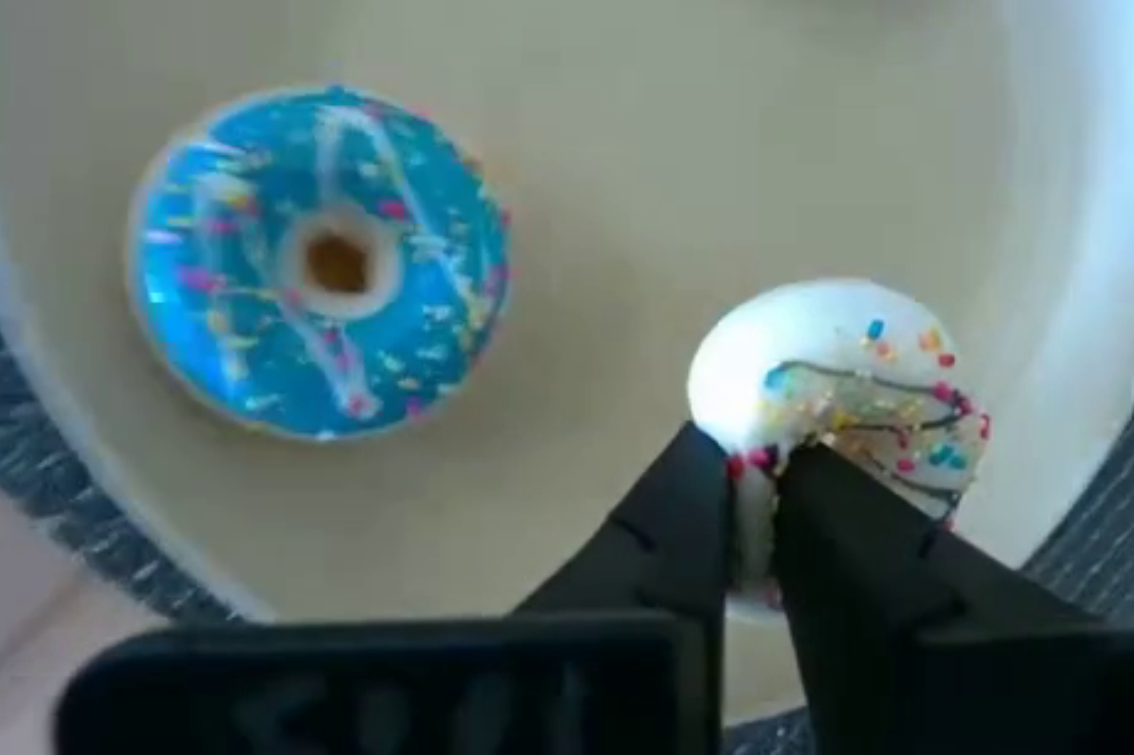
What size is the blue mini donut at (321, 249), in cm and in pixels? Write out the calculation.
Actual size: about 4.7 cm
Edges: (318, 89), (318, 438)
Size in pixels = 438 - 89 = 349 px
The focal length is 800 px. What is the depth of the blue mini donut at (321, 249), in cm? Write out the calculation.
Distance = focal length * actual size / size in pixels = 800 * 4.7 / 349 = 10.8 cm
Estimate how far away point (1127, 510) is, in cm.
21.8
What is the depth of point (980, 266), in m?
0.180
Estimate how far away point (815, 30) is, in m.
0.161
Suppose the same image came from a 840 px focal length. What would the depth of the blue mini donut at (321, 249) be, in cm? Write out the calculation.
Distance = focal length * actual size / size in pixels = 840 * 4.7 / 349 = 11.3 cm
